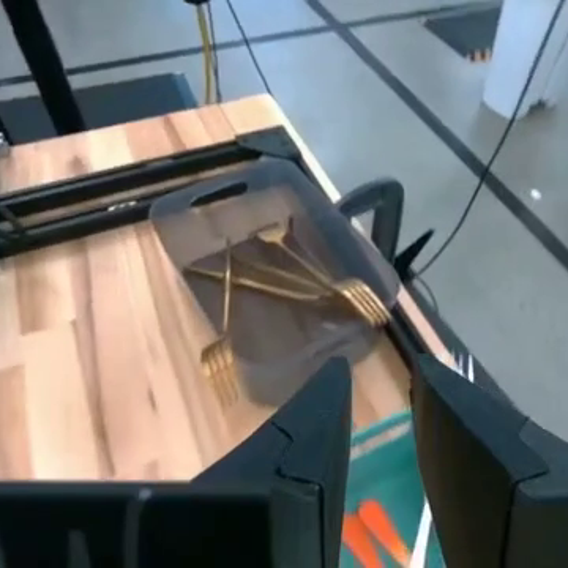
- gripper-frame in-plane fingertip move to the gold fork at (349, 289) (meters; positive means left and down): (+0.002, +0.078)
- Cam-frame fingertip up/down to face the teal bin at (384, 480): down
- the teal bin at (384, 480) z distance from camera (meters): 0.362
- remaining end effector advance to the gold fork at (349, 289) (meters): 0.254
